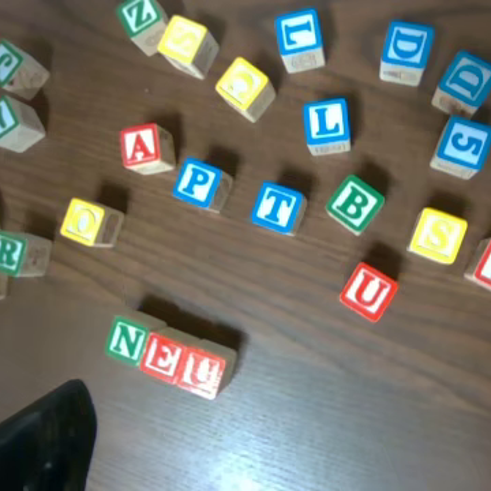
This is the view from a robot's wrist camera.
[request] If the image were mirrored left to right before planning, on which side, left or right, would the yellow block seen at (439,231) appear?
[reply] Left
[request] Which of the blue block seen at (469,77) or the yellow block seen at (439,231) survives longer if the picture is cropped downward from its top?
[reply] The yellow block
